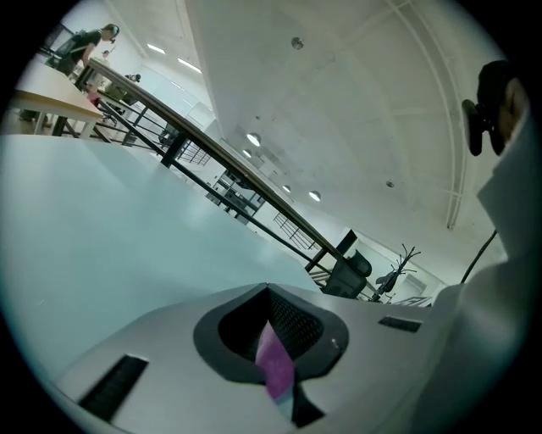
How much farther into the scene does the spot at pixel (284, 129) lie than the spot at pixel (379, 143)?
A. 5.3 feet B. 2.6 feet
-> A
How much farther into the scene does the spot at pixel (347, 157) lie than the spot at pixel (347, 130)?
A. 2.2 feet B. 1.5 feet C. 3.4 feet
-> A
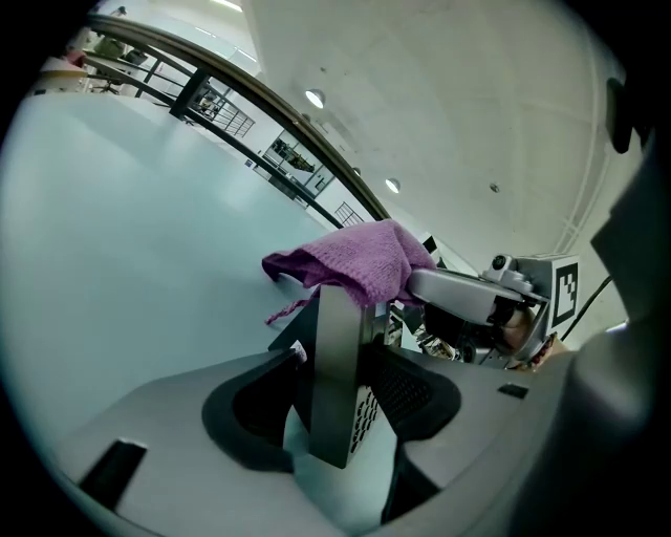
How much farther into the scene does the spot at pixel (246, 244) lie than the spot at pixel (190, 283)?
A. 0.3 feet B. 0.2 feet
-> A
How much farther into the scene does the spot at pixel (449, 208) lie than the spot at pixel (403, 297)?
A. 5.8 feet B. 11.6 feet
-> B
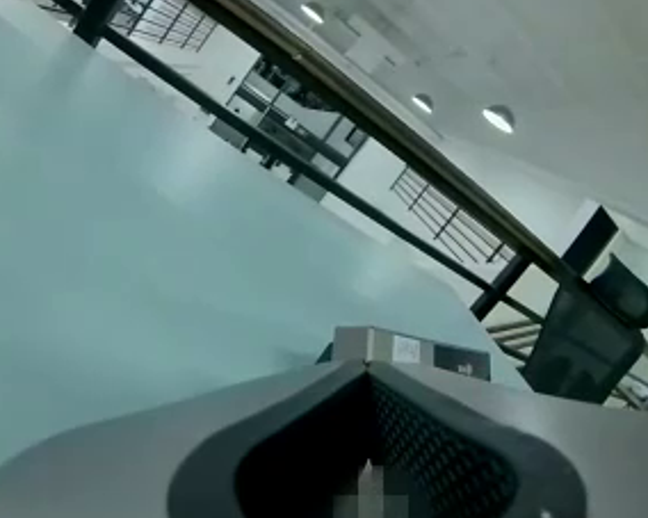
How much farther into the scene does the spot at pixel (633, 261) lie than the spot at pixel (252, 350)?
A. 22.4 feet B. 12.4 feet
-> B
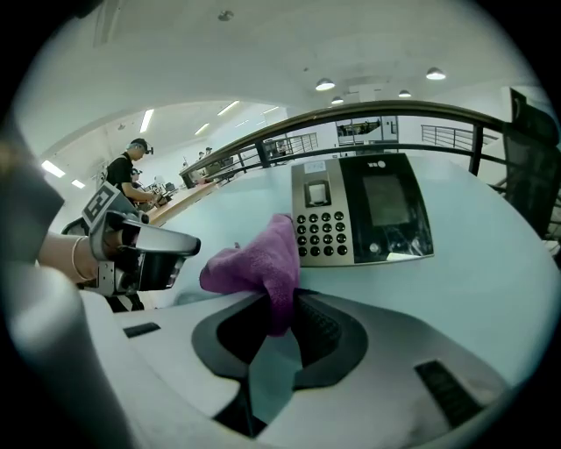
How much farther into the scene does the spot at pixel (283, 96) lie than the spot at pixel (358, 110)?
A. 9.2 feet B. 17.0 feet C. 4.9 feet
-> A
